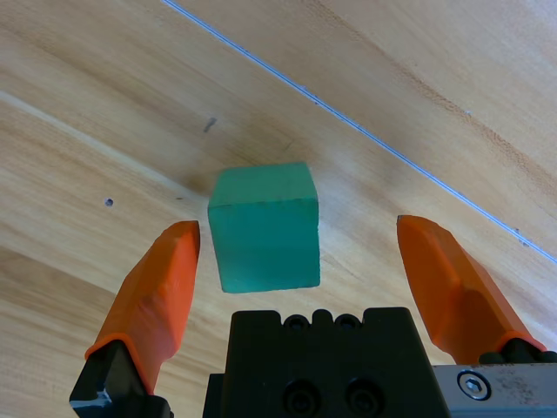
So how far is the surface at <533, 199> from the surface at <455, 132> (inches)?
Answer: about 2.3 inches
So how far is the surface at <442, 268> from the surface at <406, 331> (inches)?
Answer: about 1.5 inches
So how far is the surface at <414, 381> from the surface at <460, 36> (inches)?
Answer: about 5.3 inches
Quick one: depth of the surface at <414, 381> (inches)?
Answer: about 2.5 inches
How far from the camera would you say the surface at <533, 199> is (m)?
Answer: about 0.169 metres
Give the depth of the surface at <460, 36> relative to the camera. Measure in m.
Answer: about 0.136 metres
